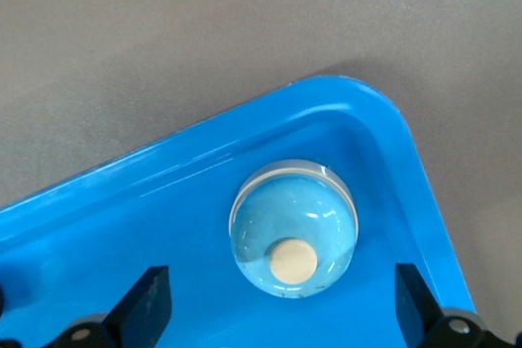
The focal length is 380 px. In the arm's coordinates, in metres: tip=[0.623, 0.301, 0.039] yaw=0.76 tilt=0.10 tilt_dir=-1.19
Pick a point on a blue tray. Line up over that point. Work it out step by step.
Blue tray: pixel (70, 247)
Spot straight below the gripper: (282, 271)
Offset right in the picture ~ -0.120 m
Offset up in the picture ~ -0.012 m, ignoring height (the point only appears above the landing spot because of the viewpoint)
Picture right, in the arm's axes = (cos(yaw), sin(yaw)) = (cos(0.76), sin(0.76)) = (0.725, 0.689)
Picture up, in the arm's axes = (-sin(yaw), cos(yaw)) = (-0.689, 0.725)
Move = offset right * picture right + offset up * picture up = -0.120 * (0.725, 0.689) + (-0.012) * (-0.689, 0.725) = (-0.079, -0.091) m
Goal = tip + move = (0.623, 0.301) + (-0.079, -0.091) = (0.544, 0.210) m
Length of the move = sqrt((-0.079)**2 + (-0.091)**2) = 0.121 m
Already lined up (within 0.02 m)? 0.121 >= 0.02, so no
